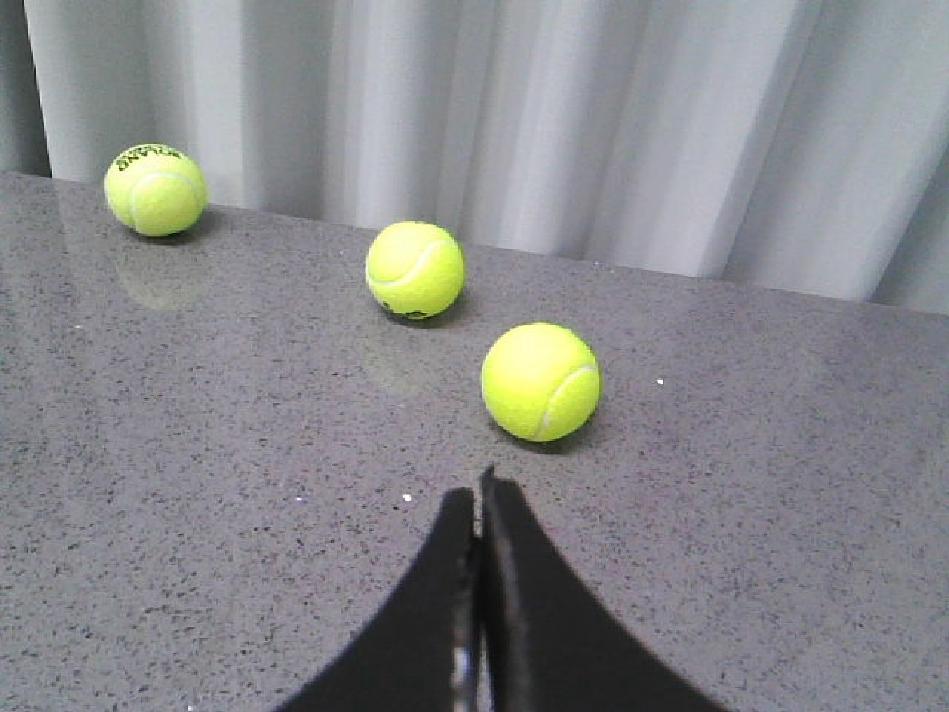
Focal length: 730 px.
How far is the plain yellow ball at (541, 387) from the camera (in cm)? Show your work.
Real size ≈ 6.6 cm
Endpoints: (541, 322), (541, 441)
Apparent size = 441 - 322 = 119 px
Depth = focal length × real size / apparent size = 730 × 6.6 / 119 = 40.5 cm
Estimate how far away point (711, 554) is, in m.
0.369
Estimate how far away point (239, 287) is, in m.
0.516
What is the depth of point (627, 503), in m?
0.391
